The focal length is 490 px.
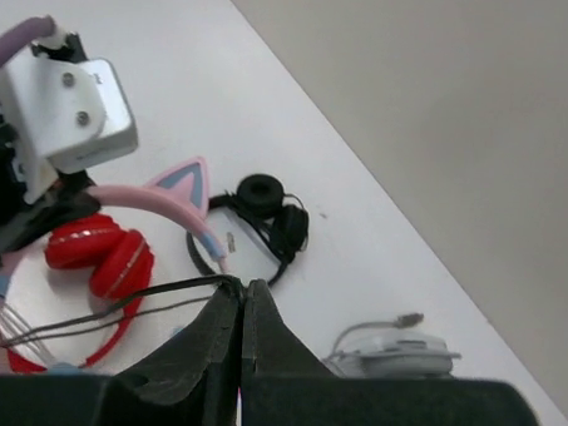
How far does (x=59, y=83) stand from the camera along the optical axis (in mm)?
212

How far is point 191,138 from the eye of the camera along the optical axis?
750 millimetres

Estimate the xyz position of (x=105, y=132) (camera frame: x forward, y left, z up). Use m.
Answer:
(0.216, 0.079, 0.036)

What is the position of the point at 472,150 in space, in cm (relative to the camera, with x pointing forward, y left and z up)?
(70.9, -26.6, 8.8)

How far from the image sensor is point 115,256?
0.528 meters

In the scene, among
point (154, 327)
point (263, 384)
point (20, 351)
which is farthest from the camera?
point (154, 327)

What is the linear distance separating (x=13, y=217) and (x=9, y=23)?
60.7 cm

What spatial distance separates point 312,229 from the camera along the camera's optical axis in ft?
2.473

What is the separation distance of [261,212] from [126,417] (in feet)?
2.120

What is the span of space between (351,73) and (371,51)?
0.055 meters

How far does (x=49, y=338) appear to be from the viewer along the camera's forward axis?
0.529 meters

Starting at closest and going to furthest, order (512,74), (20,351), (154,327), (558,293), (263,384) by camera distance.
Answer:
(263,384) → (20,351) → (154,327) → (512,74) → (558,293)

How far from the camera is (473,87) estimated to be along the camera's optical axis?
2.206 feet

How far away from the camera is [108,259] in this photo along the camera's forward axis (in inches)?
20.76

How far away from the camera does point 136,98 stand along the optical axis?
746 millimetres

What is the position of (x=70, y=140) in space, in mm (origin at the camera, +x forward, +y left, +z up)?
(210, 93, 31)

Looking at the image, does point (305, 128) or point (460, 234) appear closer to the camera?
point (460, 234)

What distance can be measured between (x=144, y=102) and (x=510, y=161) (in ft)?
1.751

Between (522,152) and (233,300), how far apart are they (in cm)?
63.7

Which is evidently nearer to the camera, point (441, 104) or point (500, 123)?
point (500, 123)

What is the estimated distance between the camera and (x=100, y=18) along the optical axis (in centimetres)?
80.1

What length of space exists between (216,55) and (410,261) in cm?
48.3

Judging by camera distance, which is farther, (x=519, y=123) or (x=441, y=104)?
(x=441, y=104)
